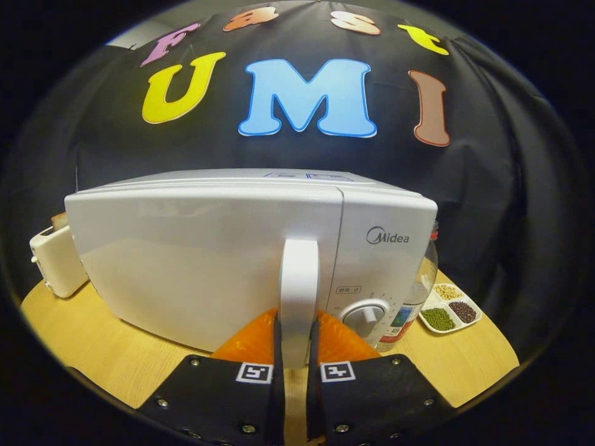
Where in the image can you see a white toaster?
(57,259)

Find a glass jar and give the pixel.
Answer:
(418, 290)

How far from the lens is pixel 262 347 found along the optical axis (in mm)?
83

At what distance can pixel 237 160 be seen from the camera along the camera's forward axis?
0.491 metres

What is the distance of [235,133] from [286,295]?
0.508 metres

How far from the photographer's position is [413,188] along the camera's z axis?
467 millimetres

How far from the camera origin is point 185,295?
135mm

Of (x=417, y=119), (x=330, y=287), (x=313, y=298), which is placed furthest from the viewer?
(x=417, y=119)

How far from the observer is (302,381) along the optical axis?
0.547 feet

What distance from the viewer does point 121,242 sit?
0.392ft

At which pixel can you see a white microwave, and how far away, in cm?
[216,248], 11.5 cm

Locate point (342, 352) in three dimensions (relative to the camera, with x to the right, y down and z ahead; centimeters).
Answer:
(2.2, 7.2, 7.9)

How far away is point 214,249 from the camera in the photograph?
0.379 feet

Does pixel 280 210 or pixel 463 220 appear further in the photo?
pixel 463 220

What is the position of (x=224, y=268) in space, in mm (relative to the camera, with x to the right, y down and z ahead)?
(-47, 33, 121)

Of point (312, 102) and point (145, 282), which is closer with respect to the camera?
point (145, 282)

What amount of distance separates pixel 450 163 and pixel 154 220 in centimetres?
63.8

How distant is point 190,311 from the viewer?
14.3cm

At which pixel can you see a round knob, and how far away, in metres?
(365, 316), 0.128 metres

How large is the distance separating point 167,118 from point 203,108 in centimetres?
13.4

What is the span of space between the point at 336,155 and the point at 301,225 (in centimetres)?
41.5

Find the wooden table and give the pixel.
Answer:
(99, 347)

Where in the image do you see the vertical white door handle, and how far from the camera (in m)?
(299, 285), 0.098 m
